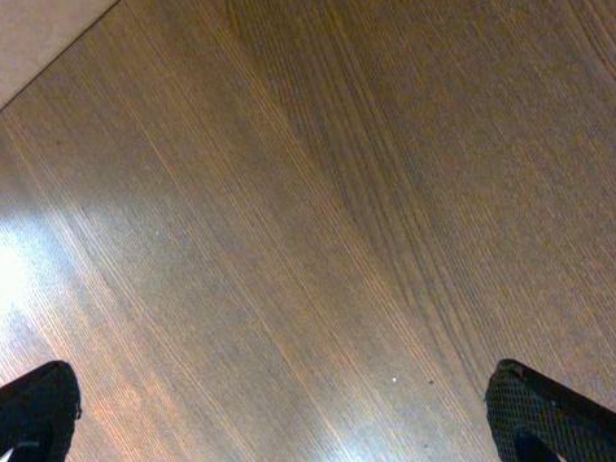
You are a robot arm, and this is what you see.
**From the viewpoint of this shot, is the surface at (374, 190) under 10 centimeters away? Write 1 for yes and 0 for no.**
0

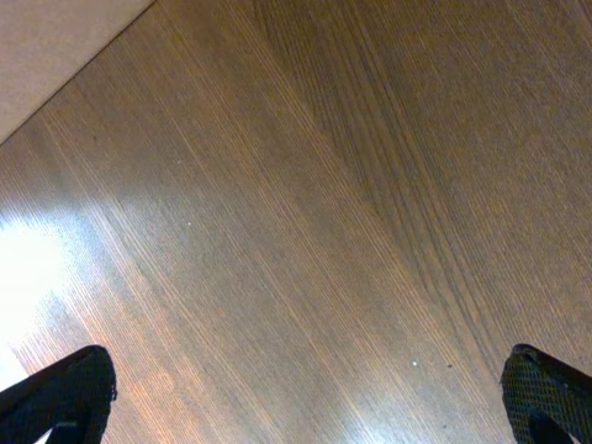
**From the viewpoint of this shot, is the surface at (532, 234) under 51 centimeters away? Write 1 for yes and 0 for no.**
1

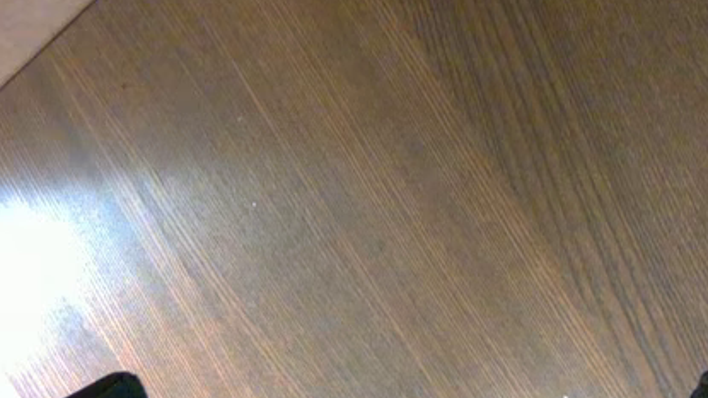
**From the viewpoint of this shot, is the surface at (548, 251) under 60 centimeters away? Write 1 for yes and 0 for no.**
1

